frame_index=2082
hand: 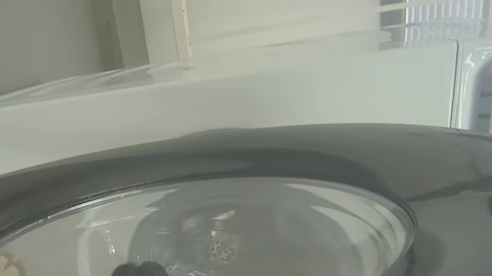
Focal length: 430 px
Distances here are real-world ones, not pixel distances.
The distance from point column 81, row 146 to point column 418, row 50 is 39.2 cm.
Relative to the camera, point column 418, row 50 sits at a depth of 48.2 cm.
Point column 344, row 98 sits 48.5 cm from the camera.
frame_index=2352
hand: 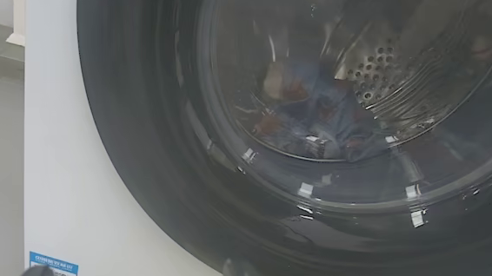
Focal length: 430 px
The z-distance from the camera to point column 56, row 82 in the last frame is 38.4 cm.
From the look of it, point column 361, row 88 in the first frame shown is 48.3 cm from the camera.
